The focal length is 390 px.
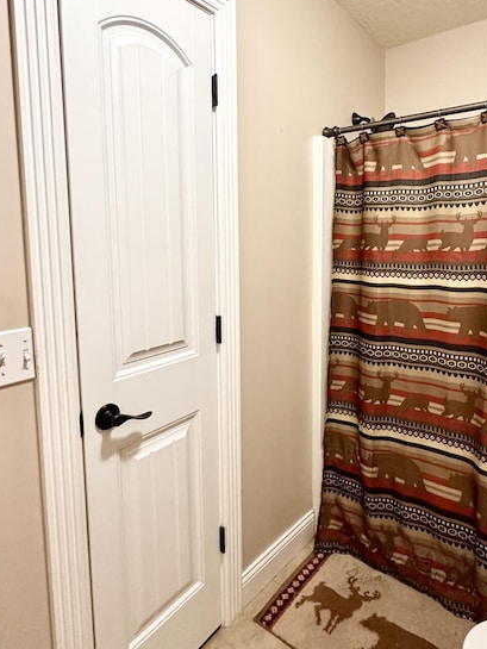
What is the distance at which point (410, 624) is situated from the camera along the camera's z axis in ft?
4.99

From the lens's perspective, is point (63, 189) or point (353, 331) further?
point (353, 331)

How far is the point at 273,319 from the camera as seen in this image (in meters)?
1.55

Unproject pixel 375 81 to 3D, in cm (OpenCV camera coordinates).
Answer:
(71, -130, 190)

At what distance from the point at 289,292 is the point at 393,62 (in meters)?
1.48

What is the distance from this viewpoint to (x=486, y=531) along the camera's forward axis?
4.71 feet

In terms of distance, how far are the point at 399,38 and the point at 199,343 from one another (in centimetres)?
188

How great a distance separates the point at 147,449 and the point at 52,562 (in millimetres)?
311

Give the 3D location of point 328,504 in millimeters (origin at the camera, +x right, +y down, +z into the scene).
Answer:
(397, 801, 1876)

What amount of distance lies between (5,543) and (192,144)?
1.08m

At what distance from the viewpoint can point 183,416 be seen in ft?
4.19

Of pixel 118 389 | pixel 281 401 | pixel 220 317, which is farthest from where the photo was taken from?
pixel 281 401

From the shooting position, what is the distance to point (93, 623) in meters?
1.12

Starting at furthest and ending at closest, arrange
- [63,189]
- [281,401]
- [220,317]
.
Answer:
[281,401]
[220,317]
[63,189]

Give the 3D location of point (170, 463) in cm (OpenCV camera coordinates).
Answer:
(-21, 41, 127)

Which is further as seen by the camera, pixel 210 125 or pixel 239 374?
pixel 239 374

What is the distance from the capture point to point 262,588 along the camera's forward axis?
1.69m

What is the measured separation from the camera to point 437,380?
1.50m

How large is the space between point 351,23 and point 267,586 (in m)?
2.49

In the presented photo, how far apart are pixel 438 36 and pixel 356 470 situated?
7.07 ft

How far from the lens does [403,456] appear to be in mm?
1632

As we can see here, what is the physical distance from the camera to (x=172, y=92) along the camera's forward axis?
3.50 feet
